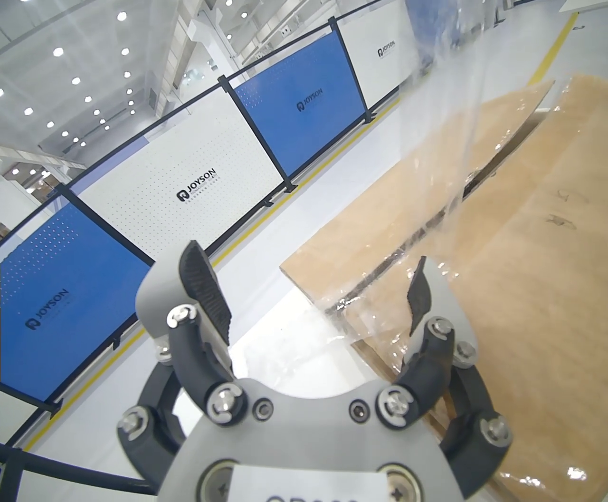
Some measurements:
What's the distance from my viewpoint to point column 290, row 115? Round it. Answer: Approx. 2.2 m
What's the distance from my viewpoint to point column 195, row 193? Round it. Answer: Approx. 1.9 m
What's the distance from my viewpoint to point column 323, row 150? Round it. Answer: Approx. 2.5 m
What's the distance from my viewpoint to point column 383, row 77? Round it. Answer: Approx. 2.7 m
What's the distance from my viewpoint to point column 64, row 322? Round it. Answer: Approx. 1.6 m
